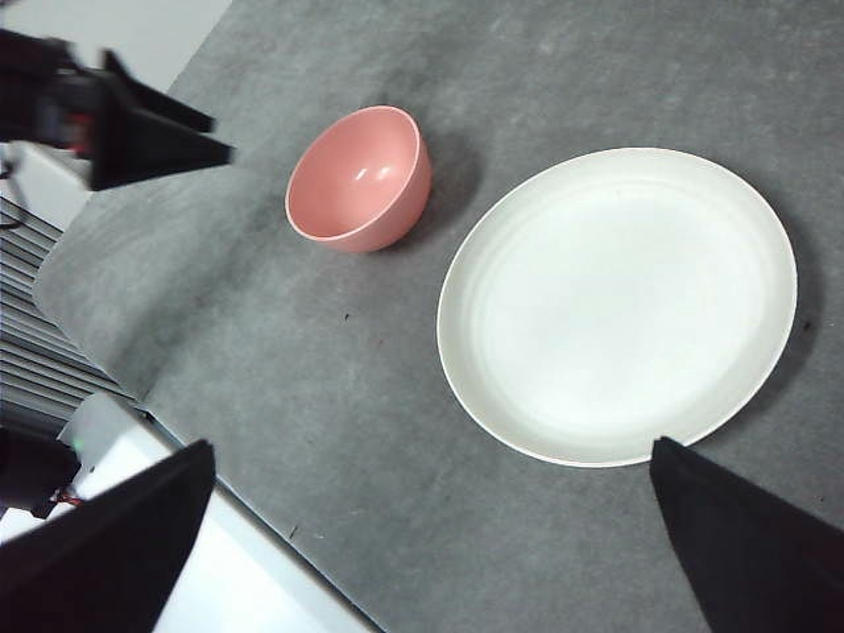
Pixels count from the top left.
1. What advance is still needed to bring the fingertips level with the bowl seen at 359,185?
Around 40.3cm forward.
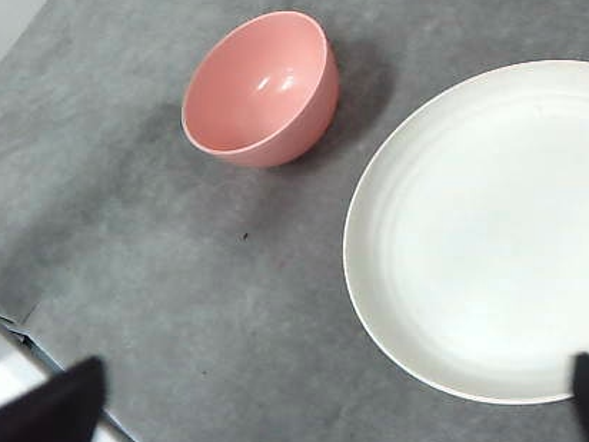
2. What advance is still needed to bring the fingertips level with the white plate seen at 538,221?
Around 23.1cm forward.
